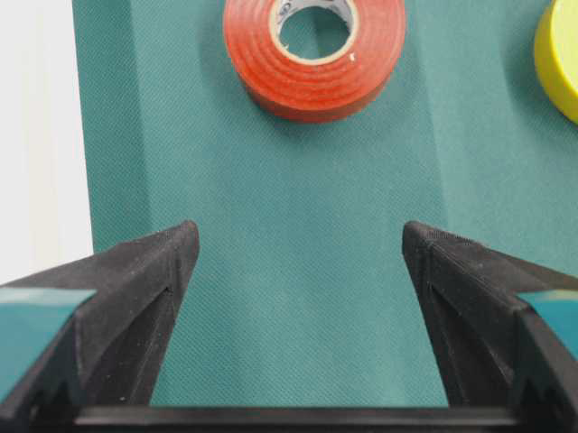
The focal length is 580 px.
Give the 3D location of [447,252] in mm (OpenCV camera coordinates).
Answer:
(38, 9, 129)

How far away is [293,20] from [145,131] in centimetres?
8.1

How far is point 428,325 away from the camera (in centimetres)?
14.3

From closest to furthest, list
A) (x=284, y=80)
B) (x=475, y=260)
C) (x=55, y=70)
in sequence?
1. (x=475, y=260)
2. (x=55, y=70)
3. (x=284, y=80)

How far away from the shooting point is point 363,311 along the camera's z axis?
235mm

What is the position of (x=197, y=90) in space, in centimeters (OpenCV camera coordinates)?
(-3.6, -5.3, 25.1)

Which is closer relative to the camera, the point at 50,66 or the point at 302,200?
the point at 50,66

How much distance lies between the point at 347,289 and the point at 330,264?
12 mm

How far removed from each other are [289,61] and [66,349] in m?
0.17

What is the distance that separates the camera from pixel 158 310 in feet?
0.46

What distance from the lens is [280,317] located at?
0.24m

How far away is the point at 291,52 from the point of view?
0.823 feet

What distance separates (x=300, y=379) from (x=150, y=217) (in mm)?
91

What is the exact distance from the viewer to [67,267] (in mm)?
120

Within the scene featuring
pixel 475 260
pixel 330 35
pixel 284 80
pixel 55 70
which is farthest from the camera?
pixel 330 35

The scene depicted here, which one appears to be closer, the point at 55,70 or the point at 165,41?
the point at 55,70

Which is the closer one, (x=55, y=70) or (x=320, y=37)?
(x=55, y=70)

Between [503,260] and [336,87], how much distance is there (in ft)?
0.41

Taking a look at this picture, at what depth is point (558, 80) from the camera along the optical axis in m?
0.23

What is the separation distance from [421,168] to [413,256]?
9.7 centimetres

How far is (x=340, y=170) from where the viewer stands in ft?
0.80

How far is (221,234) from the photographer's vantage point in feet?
0.79

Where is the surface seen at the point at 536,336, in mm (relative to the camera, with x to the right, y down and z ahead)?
(39, 19, 87)
